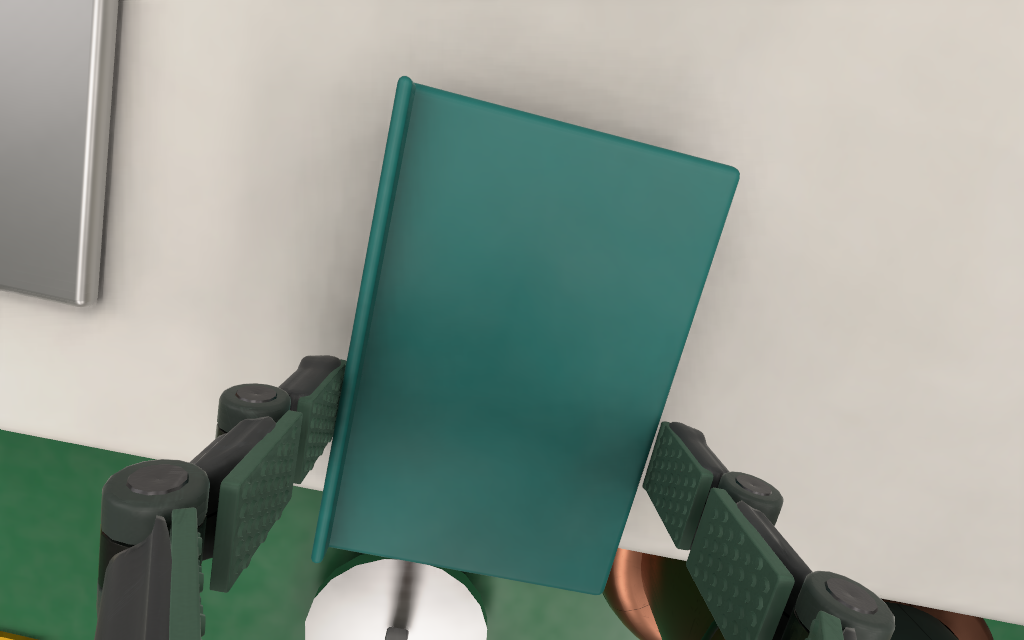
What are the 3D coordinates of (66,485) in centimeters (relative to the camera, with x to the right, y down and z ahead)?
(-85.7, 31.9, 108.7)

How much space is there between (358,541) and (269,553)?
1121 mm

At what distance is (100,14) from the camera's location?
7.55 inches

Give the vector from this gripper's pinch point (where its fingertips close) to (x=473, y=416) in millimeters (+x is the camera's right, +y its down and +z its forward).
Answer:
(-9, -7, 10)

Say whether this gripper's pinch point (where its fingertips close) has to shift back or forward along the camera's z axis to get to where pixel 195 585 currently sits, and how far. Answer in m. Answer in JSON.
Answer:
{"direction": "back", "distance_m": 0.089}

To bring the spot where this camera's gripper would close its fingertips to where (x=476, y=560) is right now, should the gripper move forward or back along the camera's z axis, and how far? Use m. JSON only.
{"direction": "forward", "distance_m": 0.023}

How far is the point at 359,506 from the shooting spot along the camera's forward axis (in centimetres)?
18.4

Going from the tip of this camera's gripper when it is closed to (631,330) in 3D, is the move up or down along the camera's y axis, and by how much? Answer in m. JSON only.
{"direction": "up", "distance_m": 0.034}

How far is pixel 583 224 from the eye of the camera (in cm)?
16.4

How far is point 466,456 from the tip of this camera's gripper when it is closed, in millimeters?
19

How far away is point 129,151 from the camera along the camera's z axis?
0.211 metres

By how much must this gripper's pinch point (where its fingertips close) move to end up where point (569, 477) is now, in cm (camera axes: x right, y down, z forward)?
(2.2, 1.4, 1.7)

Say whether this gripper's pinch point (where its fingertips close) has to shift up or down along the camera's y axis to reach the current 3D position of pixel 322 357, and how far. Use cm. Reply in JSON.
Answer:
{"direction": "up", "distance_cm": 2.6}

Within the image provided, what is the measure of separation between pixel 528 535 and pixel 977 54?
0.244 meters

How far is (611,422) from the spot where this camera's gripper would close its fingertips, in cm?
3.7

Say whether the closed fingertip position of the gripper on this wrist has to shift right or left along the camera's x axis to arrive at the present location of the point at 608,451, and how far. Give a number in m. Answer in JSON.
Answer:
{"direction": "right", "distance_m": 0.034}

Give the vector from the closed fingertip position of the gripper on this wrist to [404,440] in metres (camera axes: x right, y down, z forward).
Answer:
(-0.031, 0.001, 0.011)

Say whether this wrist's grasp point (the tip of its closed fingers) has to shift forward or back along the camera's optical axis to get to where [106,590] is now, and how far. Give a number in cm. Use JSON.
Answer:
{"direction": "back", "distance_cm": 8.2}

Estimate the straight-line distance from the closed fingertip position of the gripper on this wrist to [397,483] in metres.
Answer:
0.040

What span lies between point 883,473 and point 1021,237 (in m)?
0.114
